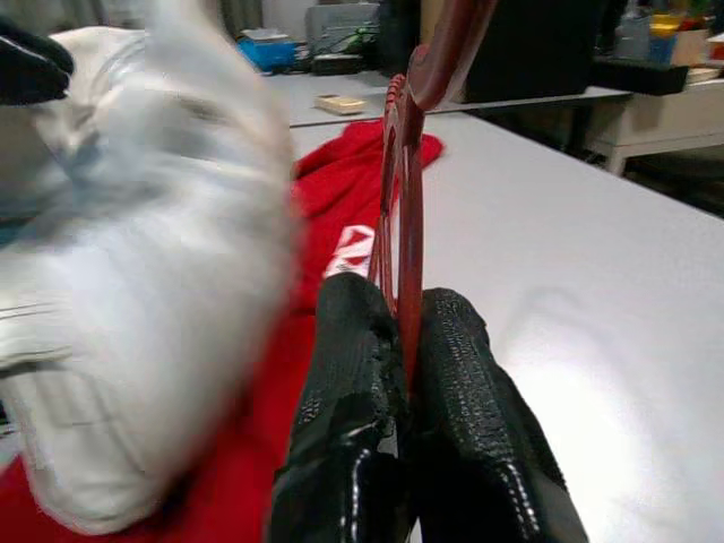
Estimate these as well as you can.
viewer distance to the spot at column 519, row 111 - 0.83 m
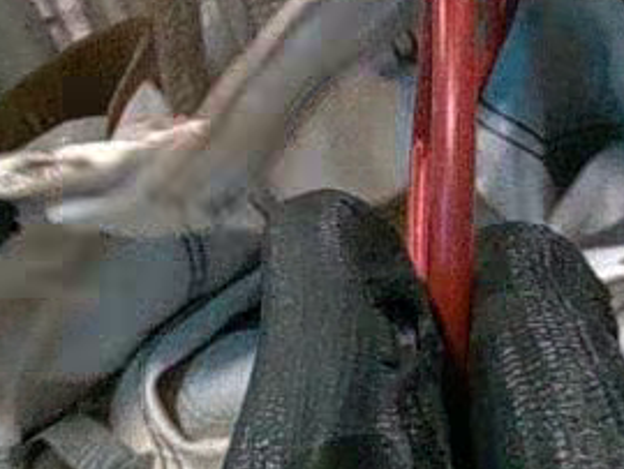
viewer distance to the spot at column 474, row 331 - 0.08 m
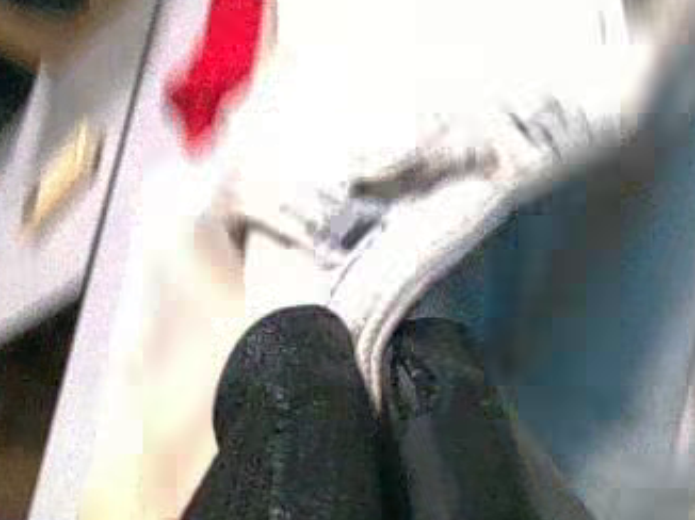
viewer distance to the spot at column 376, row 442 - 0.07 m
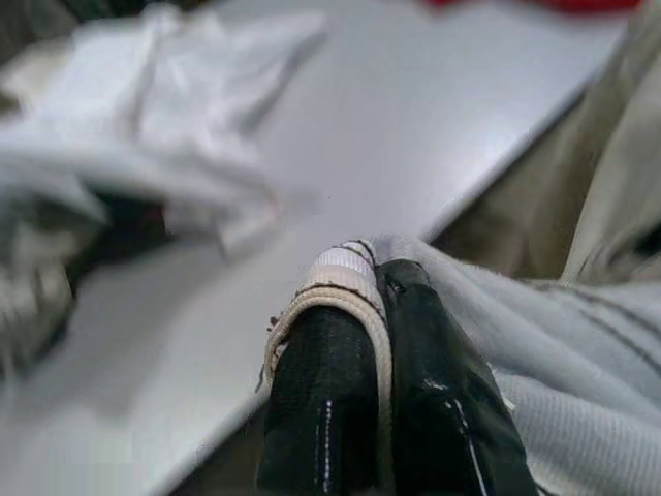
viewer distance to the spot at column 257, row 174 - 0.24 m
